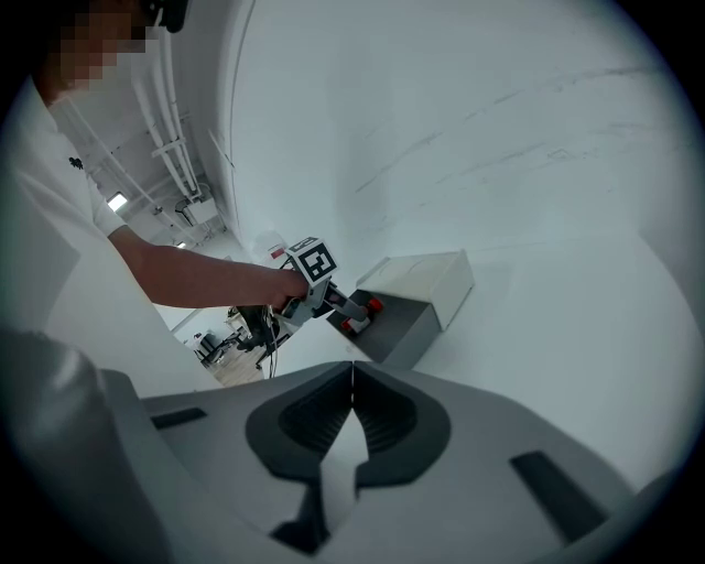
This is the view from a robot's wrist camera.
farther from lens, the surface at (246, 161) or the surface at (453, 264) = The surface at (246, 161).
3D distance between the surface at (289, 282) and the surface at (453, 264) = 29 centimetres.
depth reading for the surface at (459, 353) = 21 centimetres.
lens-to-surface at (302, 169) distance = 64 centimetres.
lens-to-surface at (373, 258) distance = 71 centimetres.
